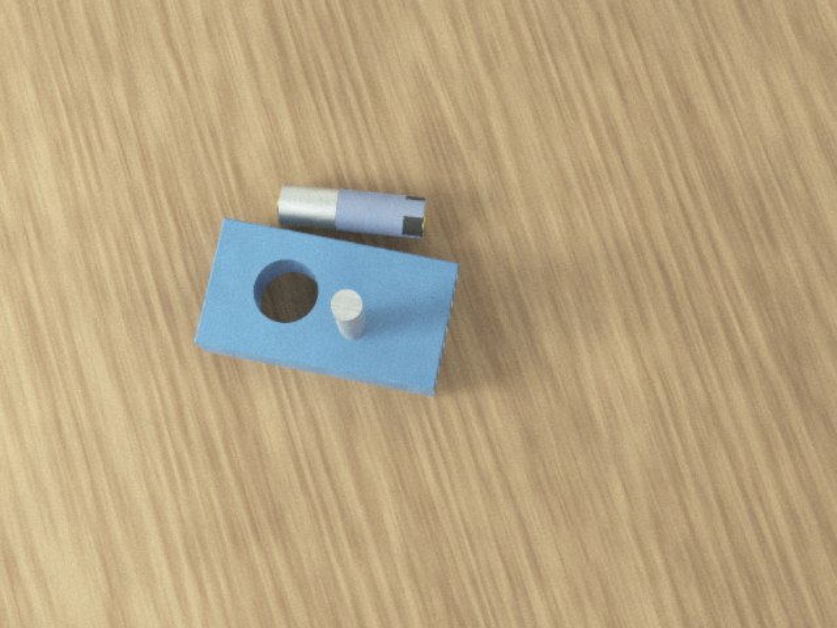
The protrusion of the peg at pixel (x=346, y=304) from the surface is 38 mm.
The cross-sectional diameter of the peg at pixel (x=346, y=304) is 9 mm.
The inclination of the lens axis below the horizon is 80 deg.
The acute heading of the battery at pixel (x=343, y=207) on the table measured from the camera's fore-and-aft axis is 83 deg.
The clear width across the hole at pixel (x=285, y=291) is 22 mm.
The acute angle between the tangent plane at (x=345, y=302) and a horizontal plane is 0 deg.
